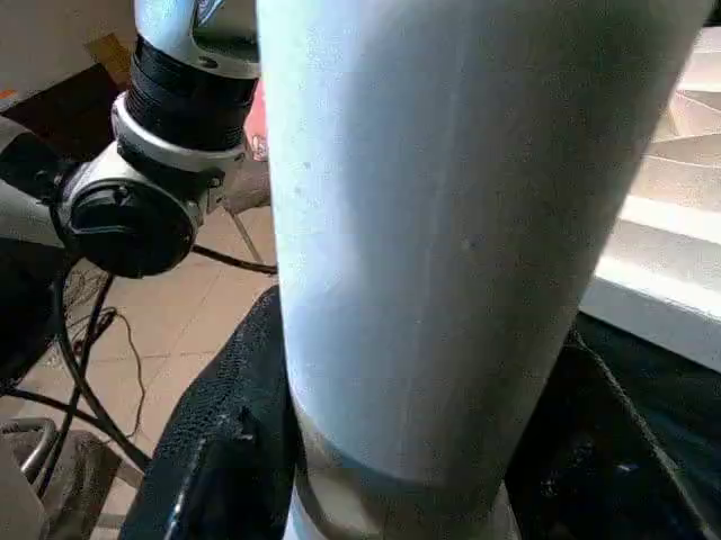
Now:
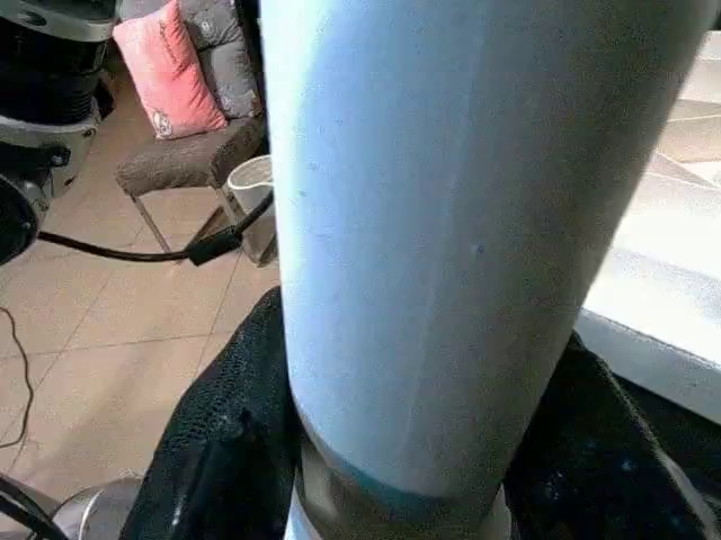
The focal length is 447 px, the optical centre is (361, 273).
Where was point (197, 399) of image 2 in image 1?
on the gripper
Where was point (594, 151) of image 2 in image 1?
on the gripper
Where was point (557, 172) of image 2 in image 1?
on the gripper
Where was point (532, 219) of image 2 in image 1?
on the gripper
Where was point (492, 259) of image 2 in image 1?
moved
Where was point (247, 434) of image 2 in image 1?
on the gripper
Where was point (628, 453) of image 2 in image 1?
on the gripper
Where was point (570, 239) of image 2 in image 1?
on the gripper
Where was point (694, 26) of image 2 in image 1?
on the gripper
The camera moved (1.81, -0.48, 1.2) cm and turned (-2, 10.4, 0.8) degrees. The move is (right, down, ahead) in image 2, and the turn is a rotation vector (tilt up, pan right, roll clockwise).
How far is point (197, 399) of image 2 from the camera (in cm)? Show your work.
In image 1: it moves with the camera, so can't triangulate
Depth ≈ 6.7 cm
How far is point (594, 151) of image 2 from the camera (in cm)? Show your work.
In image 1: it moves with the camera, so can't triangulate
Depth ≈ 4.2 cm
